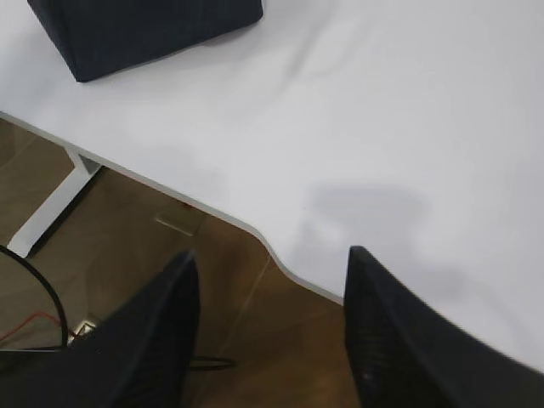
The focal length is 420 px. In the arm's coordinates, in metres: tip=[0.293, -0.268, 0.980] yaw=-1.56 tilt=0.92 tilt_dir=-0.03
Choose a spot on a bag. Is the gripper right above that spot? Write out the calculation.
Bag: at (103, 37)
Where the gripper would land: (245, 394)
Error right in the picture ~ -0.148 m
Error up in the picture ~ 0.294 m
Picture right, in the arm's axes = (cos(yaw), sin(yaw)) = (cos(-1.56), sin(-1.56)) = (0.011, -1.000)
Picture up, in the arm's axes = (-sin(yaw), cos(yaw)) = (1.000, 0.011)
Move = error right * picture right + error up * picture up = -0.148 * (0.011, -1.000) + 0.294 * (1.000, 0.011) = (0.292, 0.151) m
Target = tip + move = (0.293, -0.268) + (0.292, 0.151) = (0.585, -0.117) m
Length of the move = sqrt(0.292**2 + 0.151**2) = 0.329 m
Lined up (within 0.02 m)? 0.329 >= 0.02, so no
